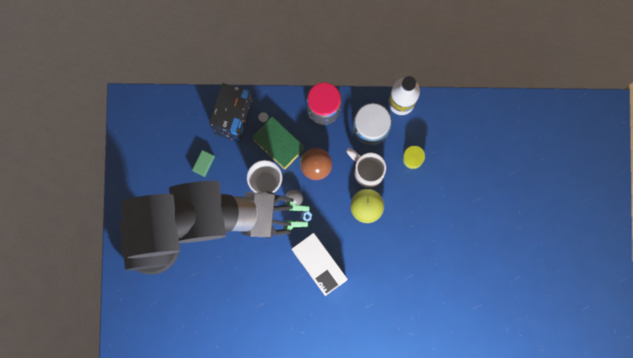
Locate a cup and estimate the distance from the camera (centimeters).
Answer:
[264, 177], 285.7 centimeters

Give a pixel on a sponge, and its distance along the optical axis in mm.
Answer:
[278, 142], 2838 mm

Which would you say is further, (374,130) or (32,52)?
(32,52)

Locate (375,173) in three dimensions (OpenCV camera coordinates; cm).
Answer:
(13.3, -1.3, 285.8)

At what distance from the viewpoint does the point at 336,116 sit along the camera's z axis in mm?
2824

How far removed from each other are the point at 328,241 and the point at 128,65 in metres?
1.135

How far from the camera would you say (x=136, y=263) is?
2.677 m

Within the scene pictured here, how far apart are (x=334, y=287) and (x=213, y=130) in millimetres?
441

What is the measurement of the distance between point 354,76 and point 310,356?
1130 mm

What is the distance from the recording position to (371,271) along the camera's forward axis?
9.310 ft

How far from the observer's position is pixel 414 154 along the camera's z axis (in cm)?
282.5

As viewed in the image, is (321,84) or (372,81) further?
(372,81)

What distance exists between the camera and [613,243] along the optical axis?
2845 millimetres

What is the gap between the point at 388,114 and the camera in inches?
109.50

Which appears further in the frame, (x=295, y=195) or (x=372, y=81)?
(x=372, y=81)

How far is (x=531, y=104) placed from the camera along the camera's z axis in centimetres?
288.0

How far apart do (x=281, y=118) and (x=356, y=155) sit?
0.208 m

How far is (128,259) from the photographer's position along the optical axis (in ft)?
8.830

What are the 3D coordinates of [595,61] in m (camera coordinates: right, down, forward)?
(0.818, -0.345, 3.700)
